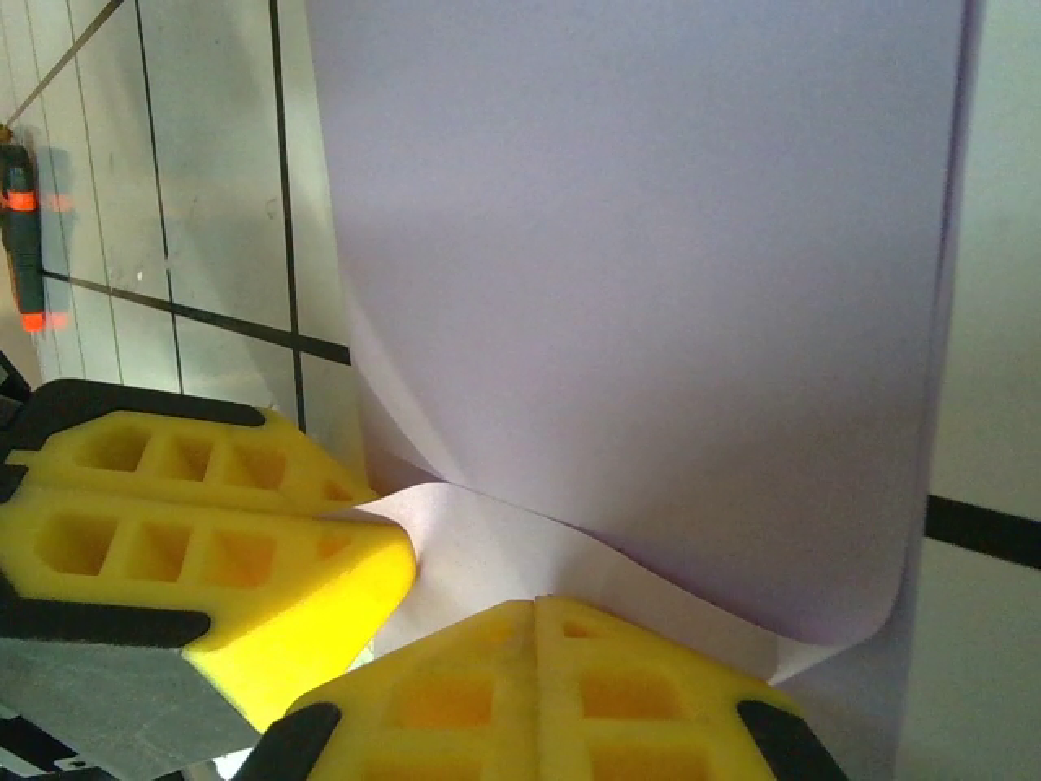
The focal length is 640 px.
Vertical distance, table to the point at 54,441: 5.0 centimetres
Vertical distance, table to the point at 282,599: 2.8 centimetres
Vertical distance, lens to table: 6.3 centimetres
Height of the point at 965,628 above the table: 0.0 centimetres
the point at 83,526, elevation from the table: 4.9 centimetres
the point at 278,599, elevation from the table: 2.9 centimetres
